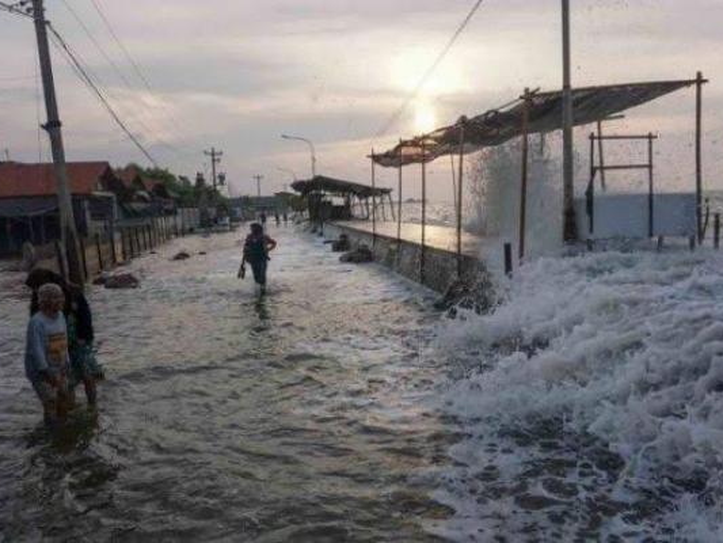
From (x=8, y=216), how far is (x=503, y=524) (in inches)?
1393

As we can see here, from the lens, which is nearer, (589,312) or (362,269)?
(589,312)

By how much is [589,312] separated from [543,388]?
5.52ft

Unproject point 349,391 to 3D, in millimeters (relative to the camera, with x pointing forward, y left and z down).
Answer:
(8602, 145, 1430)

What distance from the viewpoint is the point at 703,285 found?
29.6 feet

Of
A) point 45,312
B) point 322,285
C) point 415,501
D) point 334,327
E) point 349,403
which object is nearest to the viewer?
point 415,501

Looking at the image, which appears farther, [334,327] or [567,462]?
[334,327]

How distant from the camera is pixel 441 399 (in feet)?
26.4

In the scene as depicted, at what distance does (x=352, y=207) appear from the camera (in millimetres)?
57784

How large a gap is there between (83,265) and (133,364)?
43.9 feet

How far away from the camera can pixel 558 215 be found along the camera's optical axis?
755 inches

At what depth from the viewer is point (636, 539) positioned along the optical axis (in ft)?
15.1

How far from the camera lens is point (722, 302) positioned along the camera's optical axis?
792cm

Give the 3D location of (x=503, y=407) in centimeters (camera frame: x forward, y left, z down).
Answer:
(740, -146, 140)

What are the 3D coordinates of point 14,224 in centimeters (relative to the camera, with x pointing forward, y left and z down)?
(3752, 1802, -243)

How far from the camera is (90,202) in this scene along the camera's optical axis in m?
42.5

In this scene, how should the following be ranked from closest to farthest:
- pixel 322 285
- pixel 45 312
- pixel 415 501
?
pixel 415 501 → pixel 45 312 → pixel 322 285

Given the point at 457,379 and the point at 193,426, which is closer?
the point at 193,426

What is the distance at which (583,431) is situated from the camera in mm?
6611

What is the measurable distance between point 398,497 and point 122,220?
4646 cm

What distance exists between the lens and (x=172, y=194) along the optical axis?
2711 inches

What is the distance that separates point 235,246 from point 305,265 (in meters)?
15.6

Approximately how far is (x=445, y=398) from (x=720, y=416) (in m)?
3.04
